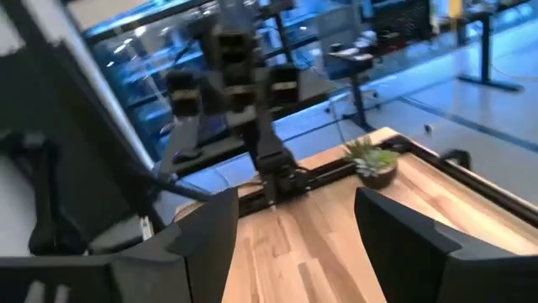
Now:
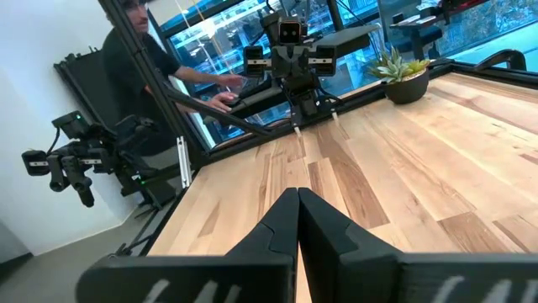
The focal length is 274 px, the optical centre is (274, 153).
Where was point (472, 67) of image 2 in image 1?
[429, 155]
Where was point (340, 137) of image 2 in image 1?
[322, 227]
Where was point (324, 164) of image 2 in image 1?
[316, 269]
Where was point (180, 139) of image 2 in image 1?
[144, 219]
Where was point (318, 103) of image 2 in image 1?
[291, 177]
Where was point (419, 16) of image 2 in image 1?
[356, 50]
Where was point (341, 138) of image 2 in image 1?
[324, 229]
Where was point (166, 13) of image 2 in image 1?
[93, 15]
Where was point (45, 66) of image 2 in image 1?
out of view
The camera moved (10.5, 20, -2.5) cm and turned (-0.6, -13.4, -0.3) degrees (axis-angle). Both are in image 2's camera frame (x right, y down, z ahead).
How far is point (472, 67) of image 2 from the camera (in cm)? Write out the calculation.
Match in image 1: (429, 155)
Lens distortion: small
With the camera's turn undone = (429, 155) rotated by (0.6, 13.4, 0.3) degrees = (529, 153)
Parallax in y = 153 - 67 = 86 px
Pixels from centre = 153 - 153 = 0 px
Depth = (focal length × move down - pixels from centre × move ahead) / parallax = (274 × 20 - 0 × (-2.5)) / 86 = (5480 - 0) / 86 = 5480 / 86 = 63.7 cm
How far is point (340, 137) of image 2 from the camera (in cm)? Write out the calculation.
Match in image 1: (322, 227)
Lens distortion: small
With the camera's turn undone = (322, 227) rotated by (0.6, 13.4, 0.3) degrees = (392, 230)
Parallax in y = 230 - 137 = 93 px
Pixels from centre = 230 - 153 = 77 px
Depth = (focal length × move down - pixels from centre × move ahead) / parallax = (274 × 20 - 77 × (-2.5)) / 93 = (5480 - (-192.5)) / 93 = 5672.5 / 93 = 61.0 cm
